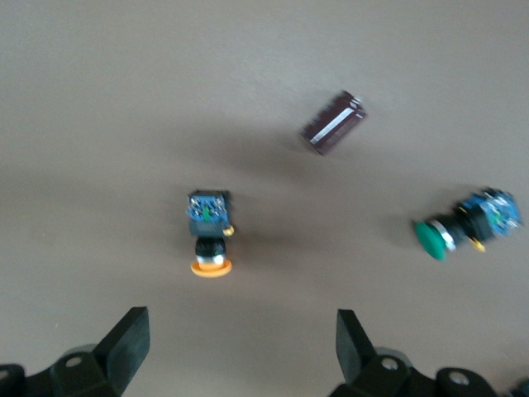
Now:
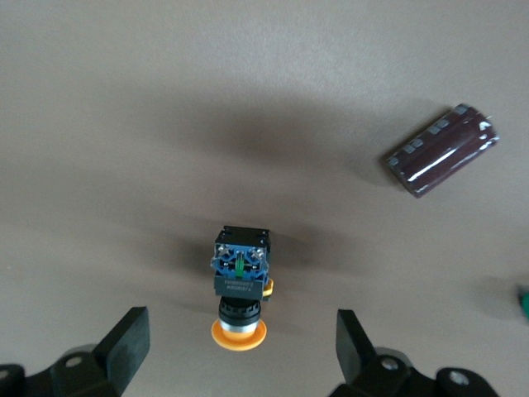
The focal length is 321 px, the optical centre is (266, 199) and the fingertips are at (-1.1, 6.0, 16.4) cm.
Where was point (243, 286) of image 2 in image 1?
[209, 227]
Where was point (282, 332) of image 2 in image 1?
[247, 271]
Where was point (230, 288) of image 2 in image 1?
[200, 229]
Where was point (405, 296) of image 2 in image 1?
[332, 234]
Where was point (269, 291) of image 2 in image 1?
[229, 232]
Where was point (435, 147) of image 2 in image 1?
[327, 120]
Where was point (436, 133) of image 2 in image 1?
[327, 111]
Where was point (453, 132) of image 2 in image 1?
[337, 109]
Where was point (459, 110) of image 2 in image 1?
[340, 94]
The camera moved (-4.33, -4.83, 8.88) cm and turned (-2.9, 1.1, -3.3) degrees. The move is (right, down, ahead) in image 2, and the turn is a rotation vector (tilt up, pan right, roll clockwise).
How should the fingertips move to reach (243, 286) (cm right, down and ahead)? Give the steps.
Same point in image 1: (209, 227)
Lens distortion: small
With the camera's turn undone = (209, 227) rotated by (2.9, -1.1, 3.3) degrees = (202, 207)
Shift in y = 207 − 286 = -79 px
Pixels from centre = 207 − 199 = 8 px
Depth = (focal length × move down − pixels from centre × move ahead) ÷ shift = (321 × (-4.83) − 8 × 8.88) ÷ (-79) = (-1550.43 − 71.04) ÷ (-79) = -1621.47 ÷ (-79) = 20.5 cm
Right of the camera = (x − centre x) × depth ÷ focal length = (243 − 266) × 20.5 ÷ 321 = -1.5 cm
Down from the camera = (y − centre y) × depth ÷ focal length = (286 − 199) × 20.5 ÷ 321 = 5.6 cm
From the fingertips = (right, down, depth) − fingertips = (-1.5, 5.6, 20.5) − (-1.1, 6.0, 16.4) = (-0.4, -0.4, 4.1) cm
Between the fingers? no
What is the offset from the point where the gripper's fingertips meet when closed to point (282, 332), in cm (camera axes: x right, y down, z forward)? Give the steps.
Same point in image 1: (247, 271)
Lens distortion: small
With the camera's turn undone = (247, 271) rotated by (2.9, -1.1, 3.3) degrees = (237, 253)
Shift in y = 253 − 332 = -79 px
Pixels from centre = 253 − 199 = 54 px
Depth = (focal length × move down − pixels from centre × move ahead) ÷ shift = (321 × (-4.83) − 54 × 8.88) ÷ (-79) = (-1550.43 − 479.52) ÷ (-79) = -2029.95 ÷ (-79) = 25.7 cm
Right of the camera = (x − centre x) × depth ÷ focal length = (282 − 266) × 25.7 ÷ 321 = 1.3 cm
Down from the camera = (y − centre y) × depth ÷ focal length = (332 − 199) × 25.7 ÷ 321 = 10.6 cm
From the fingertips = (right, down, depth) − fingertips = (1.3, 10.6, 25.7) − (-1.1, 6.0, 16.4) = (2.4, 4.6, 9.3) cm
Between the fingers? no
